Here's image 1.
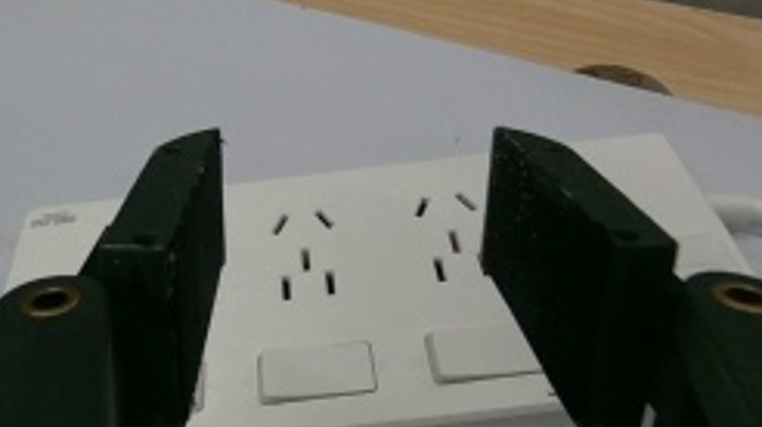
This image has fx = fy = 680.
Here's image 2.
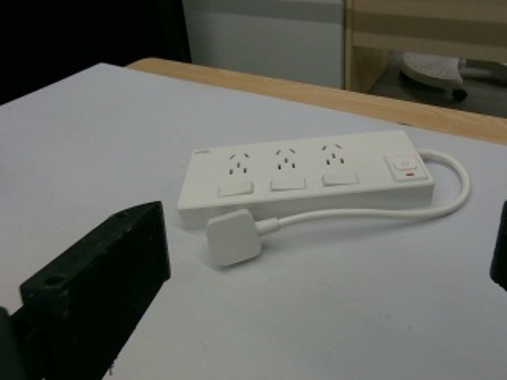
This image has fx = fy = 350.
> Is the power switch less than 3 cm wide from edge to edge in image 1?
Yes.
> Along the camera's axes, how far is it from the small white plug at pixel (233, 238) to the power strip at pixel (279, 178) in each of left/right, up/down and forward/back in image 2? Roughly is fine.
Right by 3 cm, up by 5 cm and forward by 5 cm.
